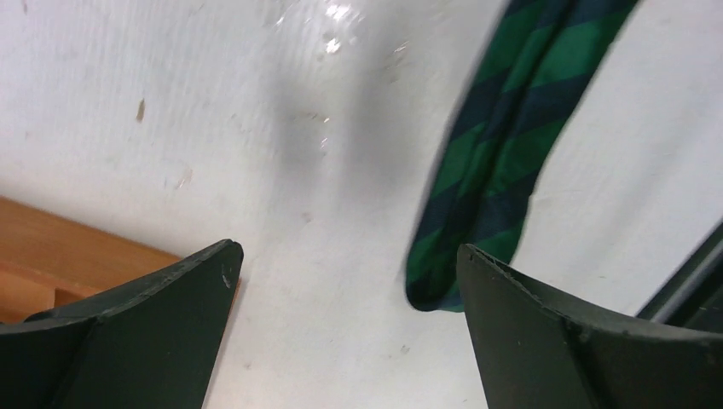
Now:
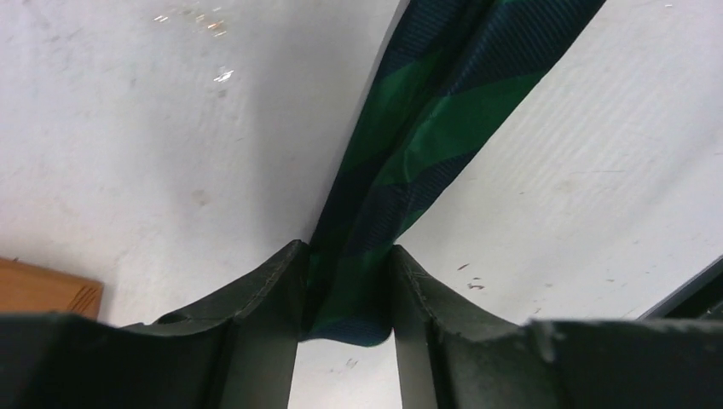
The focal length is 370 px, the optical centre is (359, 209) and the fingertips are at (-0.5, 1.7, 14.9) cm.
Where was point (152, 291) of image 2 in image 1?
[270, 284]
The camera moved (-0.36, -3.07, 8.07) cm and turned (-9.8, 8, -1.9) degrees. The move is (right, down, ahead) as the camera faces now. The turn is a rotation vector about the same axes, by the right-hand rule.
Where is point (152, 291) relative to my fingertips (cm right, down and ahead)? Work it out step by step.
In image 1: (270, 284)
Lens distortion: small
Corrected for the turn = (270, 284) rotated by (9.8, -8, 1.9) degrees = (214, 218)
Shift in y = 218 − 291 = -73 px
Pixels from centre = 218 − 209 = 9 px
Depth = (focal length × move down − pixels from centre × move ahead) ÷ shift = (370 × (-3.07) − 9 × 8.07) ÷ (-73) = (-1135.9 − 72.63) ÷ (-73) = -1208.53 ÷ (-73) = 16.6 cm
Right of the camera = (x − centre x) × depth ÷ focal length = (152 − 359) × 16.6 ÷ 370 = -9.3 cm
Down from the camera = (y − centre y) × depth ÷ focal length = (291 − 209) × 16.6 ÷ 370 = 3.7 cm
Offset = (right, down, depth) − fingertips = (-9.3, 3.7, 16.6) − (-0.5, 1.7, 14.9) = (-8.8, 2.0, 1.7) cm
Between the fingers? no
